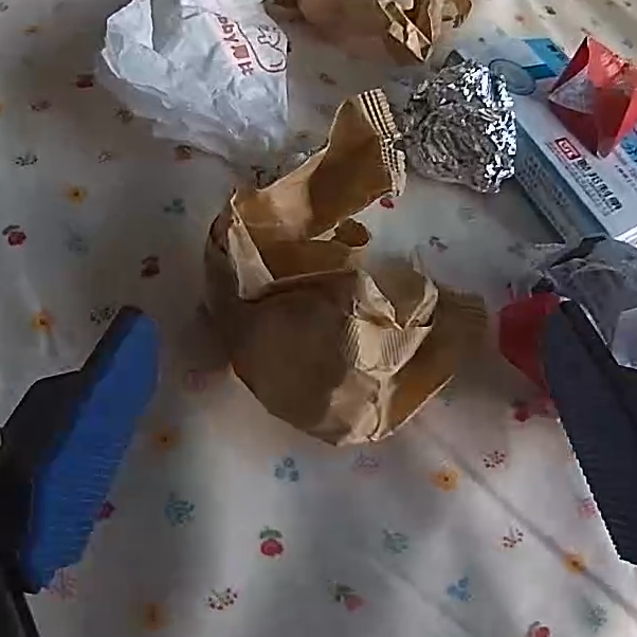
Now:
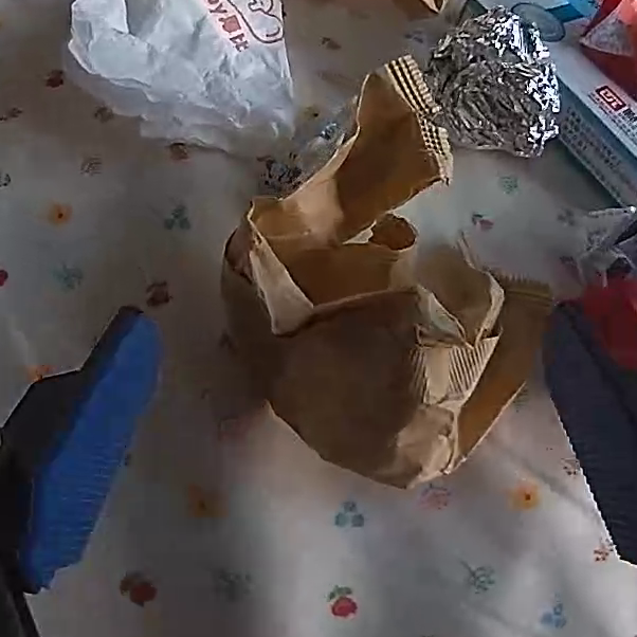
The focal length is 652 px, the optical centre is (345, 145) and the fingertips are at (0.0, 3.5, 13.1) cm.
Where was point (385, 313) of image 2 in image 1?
[332, 291]
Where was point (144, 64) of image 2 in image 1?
[163, 76]
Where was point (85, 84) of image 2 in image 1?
[111, 86]
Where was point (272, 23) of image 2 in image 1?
[276, 56]
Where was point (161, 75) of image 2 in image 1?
[176, 88]
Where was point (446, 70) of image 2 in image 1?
[421, 110]
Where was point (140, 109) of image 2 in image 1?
[155, 113]
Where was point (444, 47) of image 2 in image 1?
[422, 90]
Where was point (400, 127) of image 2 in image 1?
[366, 147]
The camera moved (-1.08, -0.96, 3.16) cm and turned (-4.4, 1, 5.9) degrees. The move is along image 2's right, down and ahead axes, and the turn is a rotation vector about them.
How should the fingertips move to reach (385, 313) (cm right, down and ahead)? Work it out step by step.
In image 1: (332, 291)
Lens distortion: small
Corrected for the turn = (332, 291) rotated by (4.4, -1, -5.9) degrees = (333, 240)
Disparity in y = 240 - 313 = -73 px
Pixels from centre = 240 - 145 = 95 px
Depth = (focal length · move down - pixels from centre · move ahead) / disparity = (652 · (-0.96) - 95 · 3.16) / (-73) = (-625.92 - 300.2) / (-73) = -926.12 / (-73) = 12.7 cm
Right of the camera = (x - centre x) · depth / focal length = (385 - 345) · 12.7 / 652 = 0.8 cm
Down from the camera = (y - centre y) · depth / focal length = (313 - 145) · 12.7 / 652 = 3.3 cm
From the fingertips = (right, down, depth) - fingertips = (0.8, 3.3, 12.7) - (0.0, 3.5, 13.1) = (0.8, -0.2, -0.4) cm
Is that point where the fingertips would close? yes
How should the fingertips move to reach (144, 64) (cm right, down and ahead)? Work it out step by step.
In image 1: (163, 76)
Lens distortion: too large to triangulate
Depth by eye ≈ 17.5 cm
Right of the camera ≈ -5.6 cm
Down from the camera ≈ -2.3 cm
From the fingertips = (right, down, depth) - fingertips = (-5.6, -2.3, 17.5) - (0.0, 3.5, 13.1) = (-5.6, -5.8, 4.4) cm
Is that point where the fingertips would close? no
